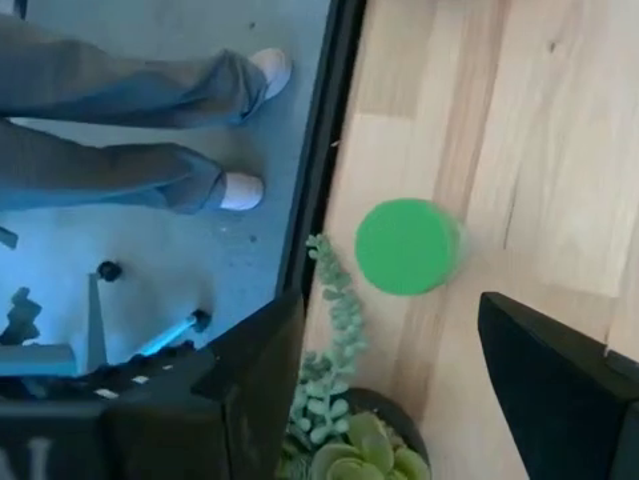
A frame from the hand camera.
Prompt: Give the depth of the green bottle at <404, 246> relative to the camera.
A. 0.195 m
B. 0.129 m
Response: A

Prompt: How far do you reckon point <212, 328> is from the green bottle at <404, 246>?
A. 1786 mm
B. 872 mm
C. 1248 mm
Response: C

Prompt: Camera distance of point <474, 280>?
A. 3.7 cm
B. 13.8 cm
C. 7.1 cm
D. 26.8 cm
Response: D

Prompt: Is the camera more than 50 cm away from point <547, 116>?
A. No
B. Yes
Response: A

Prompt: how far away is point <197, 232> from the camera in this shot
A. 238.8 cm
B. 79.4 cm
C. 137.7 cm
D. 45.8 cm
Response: C

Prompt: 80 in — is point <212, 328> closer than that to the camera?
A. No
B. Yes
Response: B

